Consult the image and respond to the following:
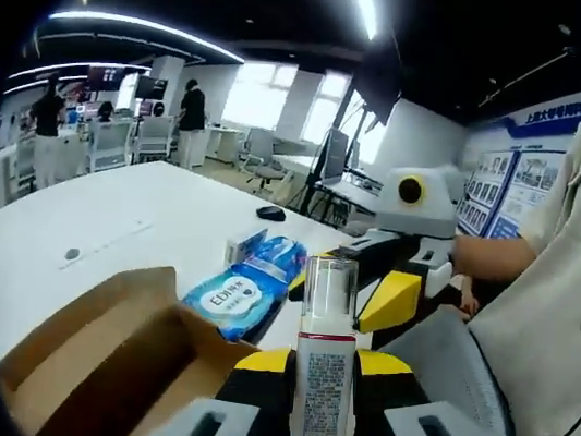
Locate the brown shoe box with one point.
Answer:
(96, 363)

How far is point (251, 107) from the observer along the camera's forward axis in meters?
4.559

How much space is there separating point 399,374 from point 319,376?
36 mm

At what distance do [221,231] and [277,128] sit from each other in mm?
4322

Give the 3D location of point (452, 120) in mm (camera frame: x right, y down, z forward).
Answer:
(2836, -1907, 3143)

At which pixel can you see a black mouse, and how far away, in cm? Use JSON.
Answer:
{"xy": [271, 213], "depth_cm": 74.2}

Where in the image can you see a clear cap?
[329,285]

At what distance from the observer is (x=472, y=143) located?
2.785 m

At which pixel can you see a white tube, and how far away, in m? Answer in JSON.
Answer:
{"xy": [323, 396], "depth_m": 0.080}

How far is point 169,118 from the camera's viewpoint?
2665mm

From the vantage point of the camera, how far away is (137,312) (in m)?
0.216

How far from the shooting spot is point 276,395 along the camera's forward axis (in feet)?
0.206

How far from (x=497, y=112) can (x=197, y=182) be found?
3693mm

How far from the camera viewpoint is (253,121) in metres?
4.595

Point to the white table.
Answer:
[107,221]

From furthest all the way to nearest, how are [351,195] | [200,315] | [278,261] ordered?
1. [351,195]
2. [278,261]
3. [200,315]

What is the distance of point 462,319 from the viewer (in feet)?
0.762

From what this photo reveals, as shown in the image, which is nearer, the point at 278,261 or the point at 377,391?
the point at 377,391

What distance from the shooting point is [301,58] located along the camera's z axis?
3.771m

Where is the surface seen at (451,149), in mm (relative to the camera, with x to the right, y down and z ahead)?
(2835, -1342, 3280)

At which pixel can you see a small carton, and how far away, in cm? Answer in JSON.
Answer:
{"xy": [243, 245], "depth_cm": 45.3}

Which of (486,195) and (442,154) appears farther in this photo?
(442,154)

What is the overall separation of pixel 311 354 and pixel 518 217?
2.254 m
